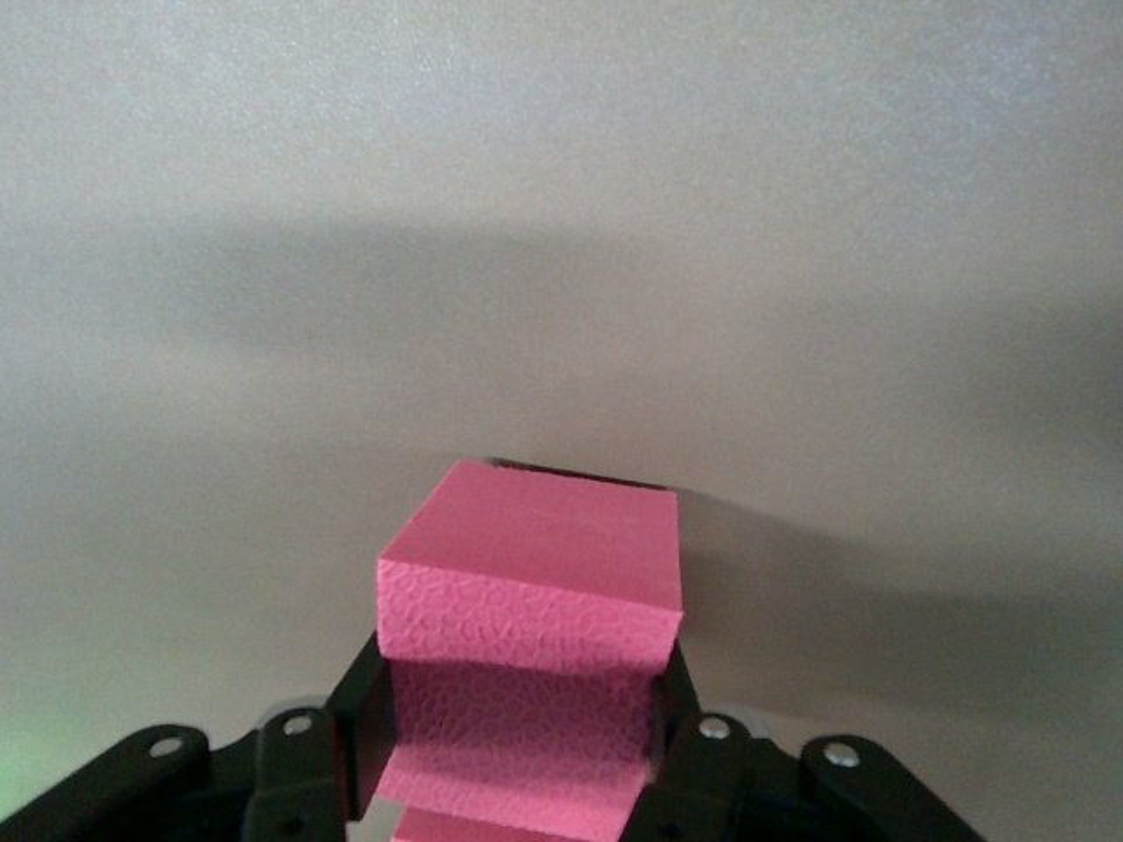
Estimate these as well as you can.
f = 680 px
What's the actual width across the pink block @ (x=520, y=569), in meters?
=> 0.059 meters
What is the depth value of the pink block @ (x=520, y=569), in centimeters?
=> 13.4 centimeters
